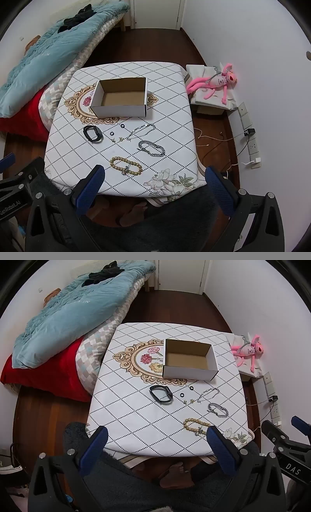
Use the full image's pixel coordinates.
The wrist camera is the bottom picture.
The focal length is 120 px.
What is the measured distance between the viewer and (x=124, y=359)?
0.435 meters

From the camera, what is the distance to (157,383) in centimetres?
39.6

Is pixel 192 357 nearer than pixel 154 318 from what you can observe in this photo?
Yes

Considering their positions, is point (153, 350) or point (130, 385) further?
point (153, 350)

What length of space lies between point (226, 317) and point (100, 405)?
1.644 meters

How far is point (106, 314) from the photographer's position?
0.476 meters

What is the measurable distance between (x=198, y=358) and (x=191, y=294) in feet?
7.188

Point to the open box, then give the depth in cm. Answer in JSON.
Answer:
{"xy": [189, 361], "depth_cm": 43.0}

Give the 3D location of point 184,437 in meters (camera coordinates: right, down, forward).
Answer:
(0.083, 0.136, 0.328)

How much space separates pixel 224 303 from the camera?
1.048 metres

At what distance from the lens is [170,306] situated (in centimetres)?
135.7

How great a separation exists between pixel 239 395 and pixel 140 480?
44.5cm

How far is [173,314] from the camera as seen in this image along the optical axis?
126.4 cm

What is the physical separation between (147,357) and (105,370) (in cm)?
16.6

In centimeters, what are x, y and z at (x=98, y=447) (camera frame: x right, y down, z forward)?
(-4.8, 4.6, 8.3)

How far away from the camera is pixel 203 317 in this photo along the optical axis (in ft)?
4.176

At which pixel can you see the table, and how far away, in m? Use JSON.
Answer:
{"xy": [136, 368], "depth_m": 0.419}

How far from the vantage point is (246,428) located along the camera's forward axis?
329 mm
